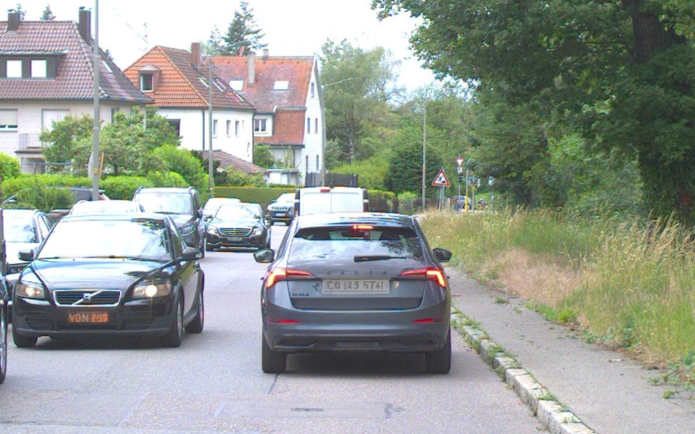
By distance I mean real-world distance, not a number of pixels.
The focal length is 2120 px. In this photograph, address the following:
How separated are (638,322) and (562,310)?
19.5 ft

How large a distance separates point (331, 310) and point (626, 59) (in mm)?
20148

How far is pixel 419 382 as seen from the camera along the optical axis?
18.7 m

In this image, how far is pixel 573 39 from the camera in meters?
38.0

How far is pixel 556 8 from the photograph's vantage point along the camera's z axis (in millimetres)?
33475

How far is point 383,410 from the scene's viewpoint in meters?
16.1

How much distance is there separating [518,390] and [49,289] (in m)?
6.15

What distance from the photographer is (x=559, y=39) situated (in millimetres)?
38165

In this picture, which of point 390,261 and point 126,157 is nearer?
point 390,261

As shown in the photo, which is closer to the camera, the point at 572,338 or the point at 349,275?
the point at 349,275

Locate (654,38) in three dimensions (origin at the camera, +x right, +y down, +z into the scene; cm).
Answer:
(521, -301, 3598)

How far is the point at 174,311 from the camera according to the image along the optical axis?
71.9 ft

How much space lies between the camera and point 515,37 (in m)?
34.2

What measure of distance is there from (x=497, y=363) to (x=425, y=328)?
3.32 meters

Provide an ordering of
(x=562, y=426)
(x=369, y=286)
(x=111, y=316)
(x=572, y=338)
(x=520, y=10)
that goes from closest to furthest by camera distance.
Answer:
(x=562, y=426)
(x=369, y=286)
(x=111, y=316)
(x=572, y=338)
(x=520, y=10)

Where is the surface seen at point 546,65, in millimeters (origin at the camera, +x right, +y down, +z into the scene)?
(3336, -2516, 35612)

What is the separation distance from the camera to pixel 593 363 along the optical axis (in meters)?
19.5

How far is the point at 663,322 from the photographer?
20152 millimetres

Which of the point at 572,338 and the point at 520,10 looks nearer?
the point at 572,338

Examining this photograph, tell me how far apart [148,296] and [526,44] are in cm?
1362

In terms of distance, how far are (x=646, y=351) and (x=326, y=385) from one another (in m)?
4.14

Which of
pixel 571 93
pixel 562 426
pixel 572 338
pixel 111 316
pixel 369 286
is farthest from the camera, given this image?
pixel 571 93

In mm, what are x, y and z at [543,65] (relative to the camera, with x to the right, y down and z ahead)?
(3288, -2520, 35596)
